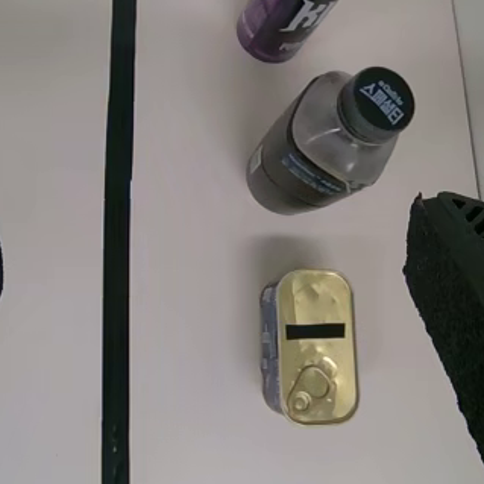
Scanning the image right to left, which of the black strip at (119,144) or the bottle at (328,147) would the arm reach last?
the black strip
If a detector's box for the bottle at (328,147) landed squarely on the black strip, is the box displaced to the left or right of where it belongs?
left
